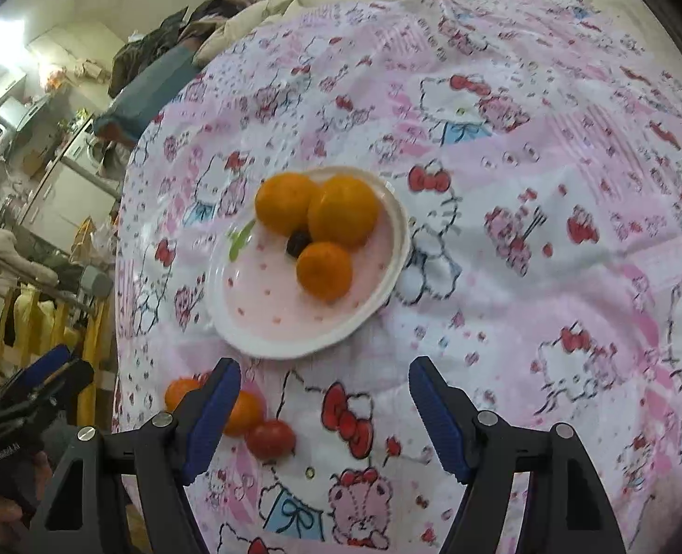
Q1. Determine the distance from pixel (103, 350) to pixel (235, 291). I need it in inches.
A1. About 56.7 inches.

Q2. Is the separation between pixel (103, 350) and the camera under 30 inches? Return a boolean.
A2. False

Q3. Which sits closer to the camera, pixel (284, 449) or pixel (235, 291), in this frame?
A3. Pixel (284, 449).

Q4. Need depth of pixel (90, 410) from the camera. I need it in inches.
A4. About 34.2 inches.

